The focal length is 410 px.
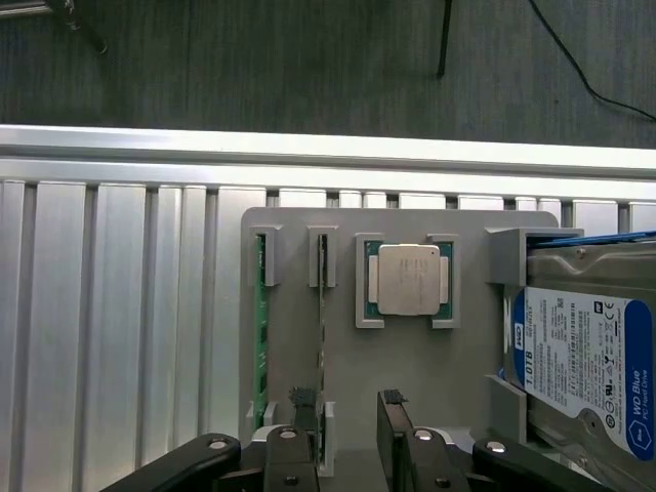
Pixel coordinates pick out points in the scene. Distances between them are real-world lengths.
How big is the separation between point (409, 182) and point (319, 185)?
0.198 ft

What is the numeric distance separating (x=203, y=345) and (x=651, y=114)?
56.59 inches

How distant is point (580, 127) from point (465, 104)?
13.48 inches

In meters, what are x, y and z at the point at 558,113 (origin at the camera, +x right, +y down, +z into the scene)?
(0.662, -0.395, 1.146)

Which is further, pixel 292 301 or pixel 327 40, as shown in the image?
pixel 327 40

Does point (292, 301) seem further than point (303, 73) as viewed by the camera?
No

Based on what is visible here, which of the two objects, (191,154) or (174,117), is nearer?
(191,154)

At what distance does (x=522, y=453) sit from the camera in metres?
0.093

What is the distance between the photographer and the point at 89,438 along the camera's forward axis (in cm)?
25.7

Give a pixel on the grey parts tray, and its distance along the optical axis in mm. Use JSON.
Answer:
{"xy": [350, 360], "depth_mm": 256}

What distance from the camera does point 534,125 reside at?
114.0 centimetres

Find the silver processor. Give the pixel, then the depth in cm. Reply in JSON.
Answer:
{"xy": [410, 279], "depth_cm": 24.6}

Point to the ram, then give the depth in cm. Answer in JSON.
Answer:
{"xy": [322, 339], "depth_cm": 25.1}

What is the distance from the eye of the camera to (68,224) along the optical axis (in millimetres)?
261

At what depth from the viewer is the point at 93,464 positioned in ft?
0.840

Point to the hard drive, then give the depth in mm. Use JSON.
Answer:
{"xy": [584, 350], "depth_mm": 178}

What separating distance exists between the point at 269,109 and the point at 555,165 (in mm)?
950

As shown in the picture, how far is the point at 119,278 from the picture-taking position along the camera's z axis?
26.1 centimetres

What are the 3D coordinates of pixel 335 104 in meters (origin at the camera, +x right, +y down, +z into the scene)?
(0.024, -0.406, 1.115)

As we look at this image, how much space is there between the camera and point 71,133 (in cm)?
26.3

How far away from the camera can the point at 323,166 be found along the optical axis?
0.277 meters
